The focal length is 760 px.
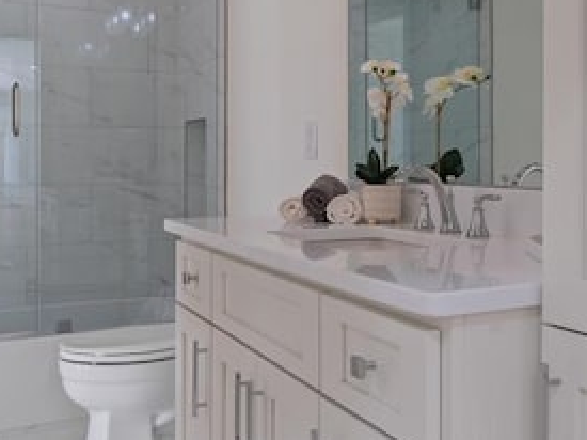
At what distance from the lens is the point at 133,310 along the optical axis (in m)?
3.85

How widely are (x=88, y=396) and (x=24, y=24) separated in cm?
195

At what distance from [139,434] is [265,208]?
90 cm

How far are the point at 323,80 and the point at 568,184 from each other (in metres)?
1.56

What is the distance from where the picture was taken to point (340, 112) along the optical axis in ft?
7.62

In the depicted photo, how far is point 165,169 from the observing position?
390 cm

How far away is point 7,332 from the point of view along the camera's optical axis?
343 centimetres

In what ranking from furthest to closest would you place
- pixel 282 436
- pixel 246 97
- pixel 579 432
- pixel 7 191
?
pixel 7 191 → pixel 246 97 → pixel 282 436 → pixel 579 432

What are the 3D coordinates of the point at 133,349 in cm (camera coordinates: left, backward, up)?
(50, -253, -41)

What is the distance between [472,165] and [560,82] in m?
0.90

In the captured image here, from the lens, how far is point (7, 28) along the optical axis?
11.8 feet

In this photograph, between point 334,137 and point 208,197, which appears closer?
point 334,137

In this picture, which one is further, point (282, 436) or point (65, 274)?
point (65, 274)

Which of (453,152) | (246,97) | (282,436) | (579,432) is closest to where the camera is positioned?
(579,432)

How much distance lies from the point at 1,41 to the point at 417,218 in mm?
2455

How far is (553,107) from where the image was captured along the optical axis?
3.12 feet

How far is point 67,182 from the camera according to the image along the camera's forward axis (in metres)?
3.80

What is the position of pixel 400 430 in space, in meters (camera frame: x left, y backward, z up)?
(-0.15, -1.03, -0.28)

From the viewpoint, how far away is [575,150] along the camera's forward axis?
92 cm

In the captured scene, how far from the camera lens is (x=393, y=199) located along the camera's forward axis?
2.01 meters

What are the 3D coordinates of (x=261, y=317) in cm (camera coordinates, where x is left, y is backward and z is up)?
(6, -149, -19)

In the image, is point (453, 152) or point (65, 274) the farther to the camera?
point (65, 274)

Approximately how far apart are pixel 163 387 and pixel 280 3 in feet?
4.56
